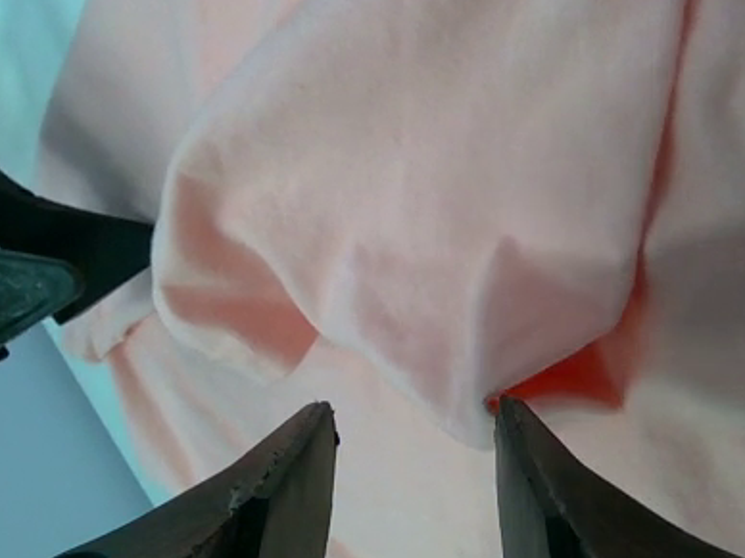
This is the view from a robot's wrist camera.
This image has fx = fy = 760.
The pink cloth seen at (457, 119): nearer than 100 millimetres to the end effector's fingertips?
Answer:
Yes.
